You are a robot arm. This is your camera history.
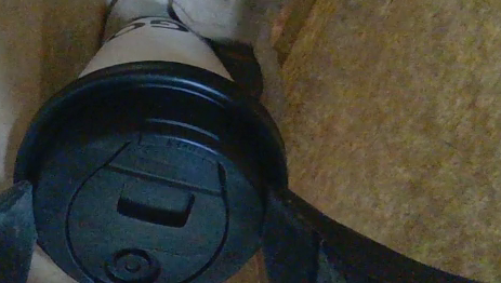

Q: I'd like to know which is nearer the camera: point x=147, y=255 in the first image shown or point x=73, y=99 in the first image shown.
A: Point x=73, y=99 in the first image shown
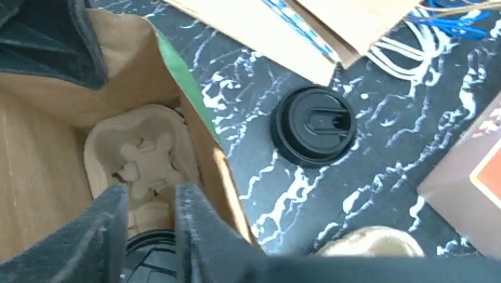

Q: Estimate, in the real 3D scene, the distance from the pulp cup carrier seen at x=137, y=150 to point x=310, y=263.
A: Around 410 mm
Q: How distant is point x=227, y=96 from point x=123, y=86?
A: Around 199 mm
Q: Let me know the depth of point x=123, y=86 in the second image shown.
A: Around 332 mm
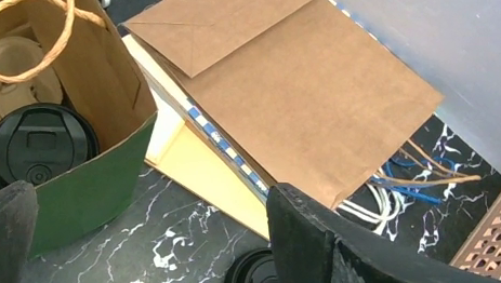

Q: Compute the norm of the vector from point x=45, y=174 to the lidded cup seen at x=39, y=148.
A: Around 21 mm
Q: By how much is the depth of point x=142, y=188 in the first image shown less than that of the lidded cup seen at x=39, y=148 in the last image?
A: 215 mm
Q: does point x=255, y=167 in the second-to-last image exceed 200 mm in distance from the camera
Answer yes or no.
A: Yes
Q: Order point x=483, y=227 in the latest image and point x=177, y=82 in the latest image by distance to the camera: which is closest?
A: Point x=177, y=82 in the latest image
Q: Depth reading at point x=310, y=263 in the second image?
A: Around 35 mm
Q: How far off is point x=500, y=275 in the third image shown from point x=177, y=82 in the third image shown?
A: Around 372 mm
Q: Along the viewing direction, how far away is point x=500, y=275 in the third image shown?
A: Around 497 mm
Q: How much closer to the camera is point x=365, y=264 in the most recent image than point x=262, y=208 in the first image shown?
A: 53 mm
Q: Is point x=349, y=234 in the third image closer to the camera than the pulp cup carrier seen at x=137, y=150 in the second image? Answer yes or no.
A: Yes
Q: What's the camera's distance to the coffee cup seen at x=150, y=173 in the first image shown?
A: Around 126 mm
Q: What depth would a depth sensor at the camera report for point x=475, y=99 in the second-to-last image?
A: Around 584 mm
